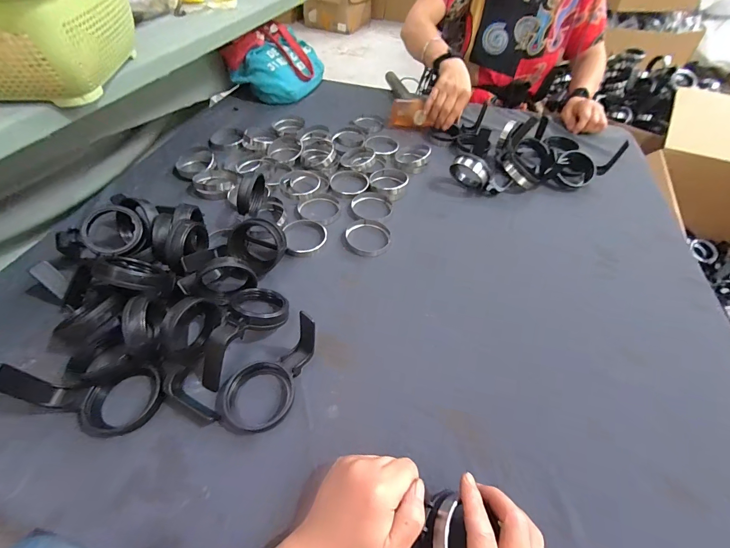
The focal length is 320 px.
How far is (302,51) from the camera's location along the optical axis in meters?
0.820

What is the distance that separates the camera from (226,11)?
66.5 cm

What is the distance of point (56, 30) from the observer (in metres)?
0.321

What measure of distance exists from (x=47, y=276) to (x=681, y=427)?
0.777m

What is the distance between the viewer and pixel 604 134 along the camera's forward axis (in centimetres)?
79.8

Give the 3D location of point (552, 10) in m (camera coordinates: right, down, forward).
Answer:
(0.469, -0.656, 0.804)

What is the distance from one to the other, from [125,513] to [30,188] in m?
0.526

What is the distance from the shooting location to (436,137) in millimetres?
716

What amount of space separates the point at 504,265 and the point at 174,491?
1.612 feet

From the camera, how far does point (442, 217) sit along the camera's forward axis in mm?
552

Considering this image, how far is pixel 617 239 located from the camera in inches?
20.50

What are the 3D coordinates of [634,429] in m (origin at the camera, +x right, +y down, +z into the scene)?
(0.299, 0.173, 0.359)

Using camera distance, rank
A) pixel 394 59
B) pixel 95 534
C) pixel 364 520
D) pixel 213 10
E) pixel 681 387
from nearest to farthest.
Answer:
pixel 364 520 < pixel 95 534 < pixel 681 387 < pixel 213 10 < pixel 394 59

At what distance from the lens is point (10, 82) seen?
13.97 inches

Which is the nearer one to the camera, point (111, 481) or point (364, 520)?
point (364, 520)

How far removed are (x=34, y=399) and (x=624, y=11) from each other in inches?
98.45

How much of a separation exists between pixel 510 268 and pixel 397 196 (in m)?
0.228

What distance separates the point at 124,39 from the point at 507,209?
2.038 ft

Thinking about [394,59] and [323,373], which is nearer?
[323,373]

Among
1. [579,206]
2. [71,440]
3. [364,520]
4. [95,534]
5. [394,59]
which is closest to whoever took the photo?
[364,520]

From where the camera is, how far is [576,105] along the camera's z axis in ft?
2.459

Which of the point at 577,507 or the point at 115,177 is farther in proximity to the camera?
the point at 115,177

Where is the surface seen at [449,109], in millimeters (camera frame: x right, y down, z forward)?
(179, -348, 682)
